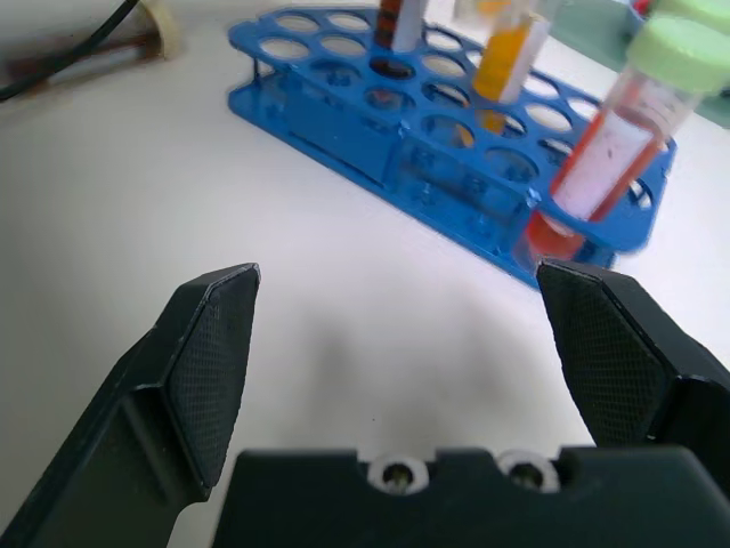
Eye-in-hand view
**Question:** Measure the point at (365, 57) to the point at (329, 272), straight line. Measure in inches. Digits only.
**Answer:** 5.3

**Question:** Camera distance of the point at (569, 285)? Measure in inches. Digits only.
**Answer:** 3.5

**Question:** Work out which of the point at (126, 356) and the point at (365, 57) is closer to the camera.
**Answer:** point at (126, 356)

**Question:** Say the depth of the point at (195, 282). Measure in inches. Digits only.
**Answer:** 3.2

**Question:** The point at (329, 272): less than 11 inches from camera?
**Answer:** Yes.

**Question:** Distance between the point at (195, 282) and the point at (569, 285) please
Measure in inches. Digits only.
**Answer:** 2.8

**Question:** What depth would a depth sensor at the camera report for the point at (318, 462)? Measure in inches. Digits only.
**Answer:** 2.1

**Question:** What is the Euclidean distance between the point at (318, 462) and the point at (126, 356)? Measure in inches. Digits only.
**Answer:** 1.3

